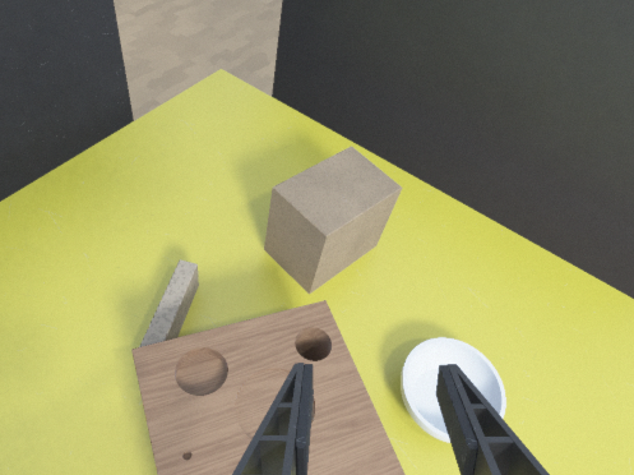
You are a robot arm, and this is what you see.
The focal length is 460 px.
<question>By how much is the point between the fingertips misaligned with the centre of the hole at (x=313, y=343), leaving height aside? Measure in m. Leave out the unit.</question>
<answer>0.102</answer>
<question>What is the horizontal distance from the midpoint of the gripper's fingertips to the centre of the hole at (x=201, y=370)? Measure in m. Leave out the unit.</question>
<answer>0.095</answer>
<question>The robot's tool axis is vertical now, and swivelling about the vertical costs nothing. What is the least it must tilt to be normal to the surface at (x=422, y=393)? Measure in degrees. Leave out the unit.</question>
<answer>0</answer>
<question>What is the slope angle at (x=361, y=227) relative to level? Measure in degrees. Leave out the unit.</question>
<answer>90</answer>
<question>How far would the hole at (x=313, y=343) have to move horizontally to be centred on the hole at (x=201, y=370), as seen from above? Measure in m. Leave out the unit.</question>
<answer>0.076</answer>
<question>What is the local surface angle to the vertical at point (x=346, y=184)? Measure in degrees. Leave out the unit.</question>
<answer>90</answer>
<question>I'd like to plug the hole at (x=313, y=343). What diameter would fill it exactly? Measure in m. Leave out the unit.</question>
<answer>0.026</answer>
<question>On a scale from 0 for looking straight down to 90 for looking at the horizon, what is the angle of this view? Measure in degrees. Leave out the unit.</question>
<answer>41</answer>
